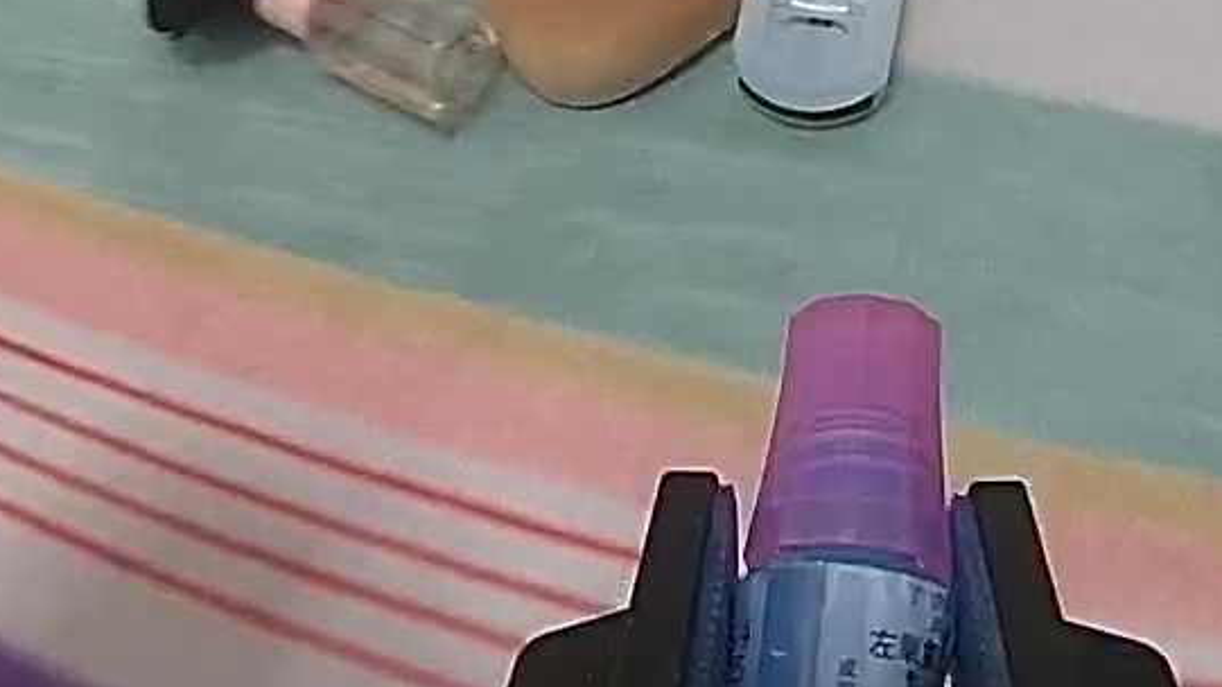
gripper aperture needed for the purple cap? I need it in inches.
around 0.6 in
I want to know how far the striped cloth is from the camera. I need it in inches.
around 11.0 in
